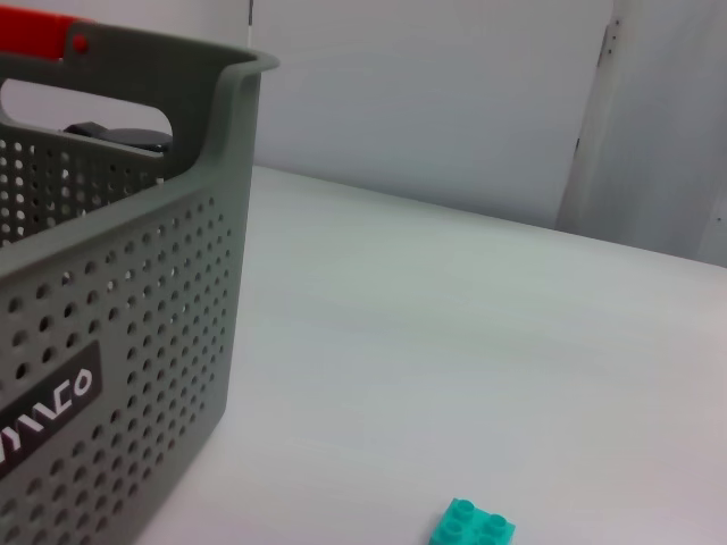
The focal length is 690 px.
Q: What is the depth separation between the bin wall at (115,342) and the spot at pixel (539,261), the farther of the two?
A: 44.3 cm
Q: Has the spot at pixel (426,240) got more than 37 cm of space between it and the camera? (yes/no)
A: yes
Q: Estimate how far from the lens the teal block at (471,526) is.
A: 32.1 cm
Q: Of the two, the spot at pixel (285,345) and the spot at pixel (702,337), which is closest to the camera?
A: the spot at pixel (285,345)
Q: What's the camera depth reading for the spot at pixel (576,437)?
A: 41.3 cm
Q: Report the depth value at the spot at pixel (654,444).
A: 41.7 cm
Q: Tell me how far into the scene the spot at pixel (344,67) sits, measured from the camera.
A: 81.2 cm
